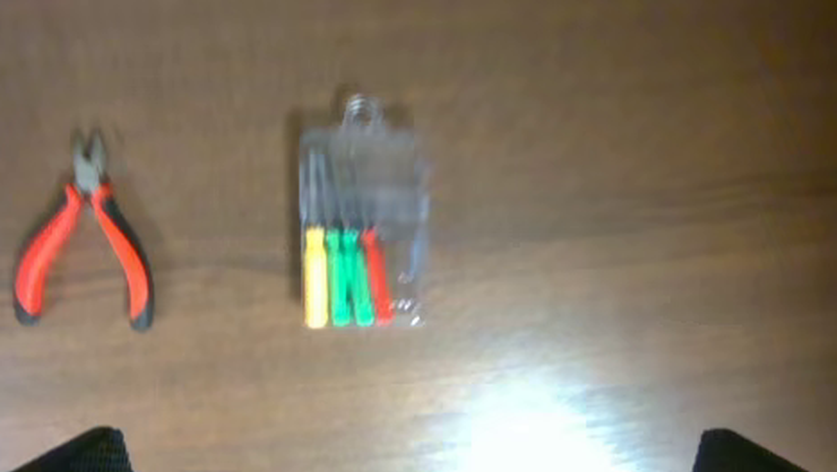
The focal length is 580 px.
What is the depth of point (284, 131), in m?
0.335
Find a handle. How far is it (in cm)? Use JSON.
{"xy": [49, 237], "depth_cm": 31.6}
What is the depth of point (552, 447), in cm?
37.8
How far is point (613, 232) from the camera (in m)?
0.367
